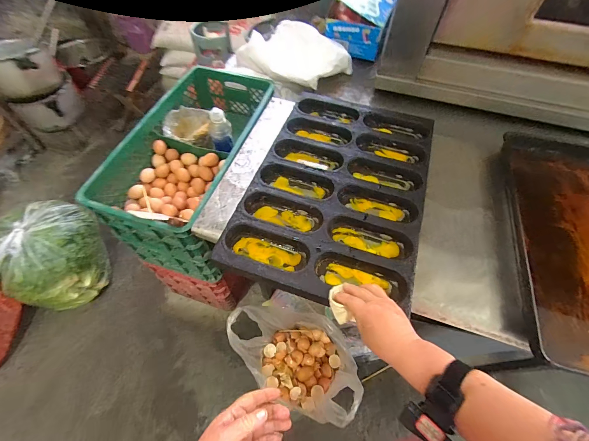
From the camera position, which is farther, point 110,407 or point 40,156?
point 40,156

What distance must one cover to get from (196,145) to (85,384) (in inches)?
43.02

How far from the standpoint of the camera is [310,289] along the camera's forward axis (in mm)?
545

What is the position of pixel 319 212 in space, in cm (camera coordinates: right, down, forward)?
(5.7, -1.8, 65.0)

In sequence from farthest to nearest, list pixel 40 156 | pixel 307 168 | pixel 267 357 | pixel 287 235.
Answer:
pixel 40 156 → pixel 267 357 → pixel 307 168 → pixel 287 235

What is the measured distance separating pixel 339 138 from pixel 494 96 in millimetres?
579

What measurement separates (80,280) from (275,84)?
1.186m

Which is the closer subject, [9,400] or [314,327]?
[314,327]

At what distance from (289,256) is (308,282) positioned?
0.087m

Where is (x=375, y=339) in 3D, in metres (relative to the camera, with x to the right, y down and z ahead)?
(0.116, 0.171, 0.403)

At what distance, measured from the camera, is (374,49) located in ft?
3.345

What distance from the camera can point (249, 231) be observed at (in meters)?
0.633

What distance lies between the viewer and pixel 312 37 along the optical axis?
100.5 centimetres

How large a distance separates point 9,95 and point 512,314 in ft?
7.795

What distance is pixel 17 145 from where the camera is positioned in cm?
167.7

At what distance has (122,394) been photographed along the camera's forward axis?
1.149 metres

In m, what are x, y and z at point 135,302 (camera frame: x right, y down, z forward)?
(-0.734, 0.377, 1.301)

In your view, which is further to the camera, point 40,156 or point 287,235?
point 40,156

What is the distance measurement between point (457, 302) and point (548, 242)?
27.3 cm

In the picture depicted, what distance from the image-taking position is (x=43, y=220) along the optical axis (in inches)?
47.51

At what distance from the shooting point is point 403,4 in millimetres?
768

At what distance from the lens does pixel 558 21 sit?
2.308 feet

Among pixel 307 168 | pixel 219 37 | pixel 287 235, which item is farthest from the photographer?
pixel 219 37
